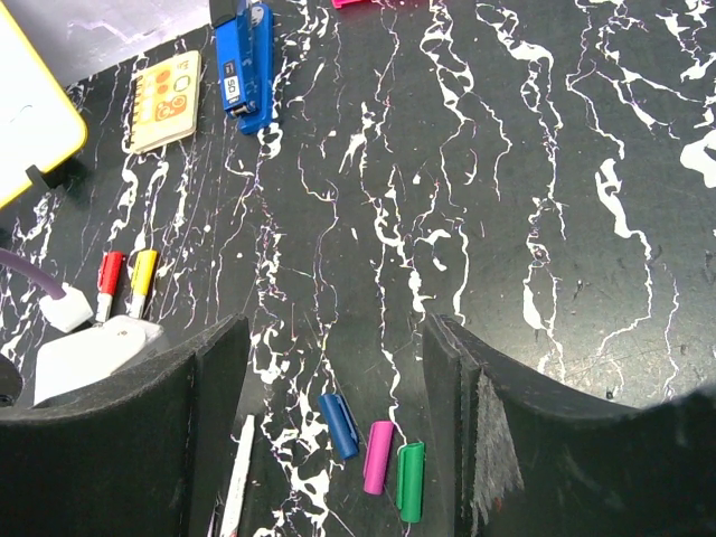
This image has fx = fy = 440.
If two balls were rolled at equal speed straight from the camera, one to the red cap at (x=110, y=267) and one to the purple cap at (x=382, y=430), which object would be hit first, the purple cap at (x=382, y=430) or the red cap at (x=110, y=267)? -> the purple cap
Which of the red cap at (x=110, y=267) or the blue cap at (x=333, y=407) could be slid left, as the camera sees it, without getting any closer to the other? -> the red cap
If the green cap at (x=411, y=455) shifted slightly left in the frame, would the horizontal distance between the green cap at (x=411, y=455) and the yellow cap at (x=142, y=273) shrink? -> yes
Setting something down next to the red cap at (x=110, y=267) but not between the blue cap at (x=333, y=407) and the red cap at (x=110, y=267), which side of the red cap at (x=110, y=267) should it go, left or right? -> left
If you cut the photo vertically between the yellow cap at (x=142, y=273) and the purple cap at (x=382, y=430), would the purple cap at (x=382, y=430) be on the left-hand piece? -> no
